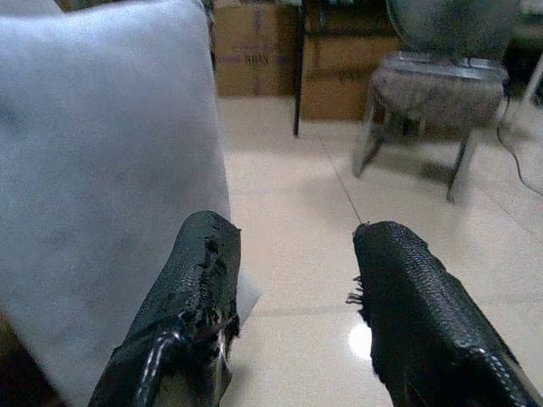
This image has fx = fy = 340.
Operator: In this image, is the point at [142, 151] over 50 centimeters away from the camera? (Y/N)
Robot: N
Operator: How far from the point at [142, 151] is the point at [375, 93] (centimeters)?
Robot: 101.2 centimeters
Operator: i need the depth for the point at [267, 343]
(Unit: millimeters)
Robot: 764 millimeters
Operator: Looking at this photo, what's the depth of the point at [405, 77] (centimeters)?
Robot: 110.1 centimeters
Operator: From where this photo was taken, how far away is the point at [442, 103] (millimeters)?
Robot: 1050 millimeters
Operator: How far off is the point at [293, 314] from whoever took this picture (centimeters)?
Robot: 82.5 centimeters
